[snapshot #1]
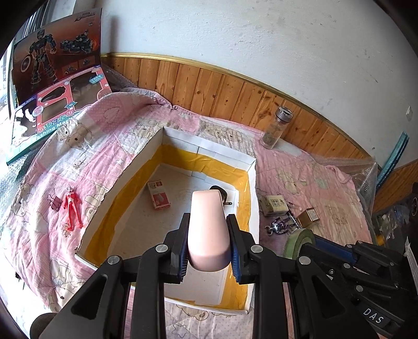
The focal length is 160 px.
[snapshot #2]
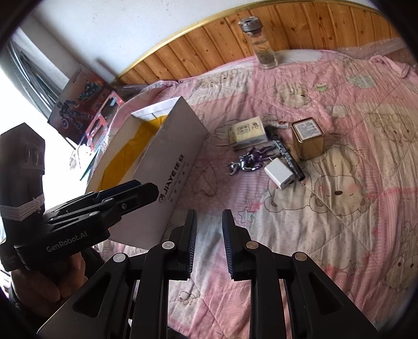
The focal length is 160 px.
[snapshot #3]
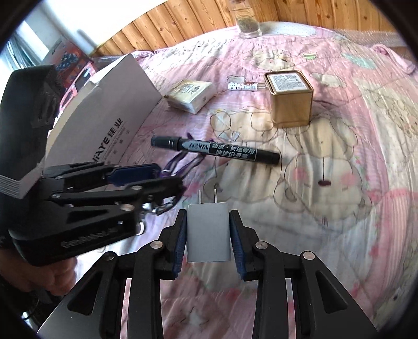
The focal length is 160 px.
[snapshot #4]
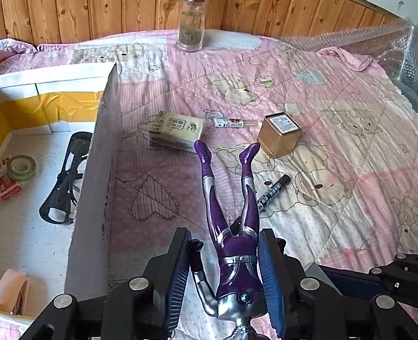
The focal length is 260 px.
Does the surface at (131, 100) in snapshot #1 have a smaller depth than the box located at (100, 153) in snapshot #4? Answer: no
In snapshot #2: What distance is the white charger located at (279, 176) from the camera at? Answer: 9.1 inches
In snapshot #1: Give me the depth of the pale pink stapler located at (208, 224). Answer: 3.5 inches
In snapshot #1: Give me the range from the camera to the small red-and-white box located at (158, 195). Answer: 13.4 inches
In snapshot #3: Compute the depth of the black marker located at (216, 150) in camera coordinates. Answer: 6.1 inches
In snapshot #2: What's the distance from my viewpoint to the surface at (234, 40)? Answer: 17.3 inches
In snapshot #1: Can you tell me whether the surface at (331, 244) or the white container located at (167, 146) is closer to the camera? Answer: the surface at (331, 244)
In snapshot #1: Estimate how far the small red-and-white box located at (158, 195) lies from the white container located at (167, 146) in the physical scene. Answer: 4.7 inches
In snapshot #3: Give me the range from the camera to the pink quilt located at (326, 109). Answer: 6.0 inches
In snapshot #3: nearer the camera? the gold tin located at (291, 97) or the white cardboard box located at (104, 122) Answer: the gold tin
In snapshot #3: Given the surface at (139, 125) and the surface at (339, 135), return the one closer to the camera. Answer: the surface at (339, 135)
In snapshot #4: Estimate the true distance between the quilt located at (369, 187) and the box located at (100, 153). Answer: 16.1 inches
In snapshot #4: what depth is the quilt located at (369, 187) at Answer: 14.8 inches
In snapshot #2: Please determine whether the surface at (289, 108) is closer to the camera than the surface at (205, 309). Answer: no
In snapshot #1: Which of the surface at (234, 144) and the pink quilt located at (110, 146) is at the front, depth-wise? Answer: the pink quilt located at (110, 146)
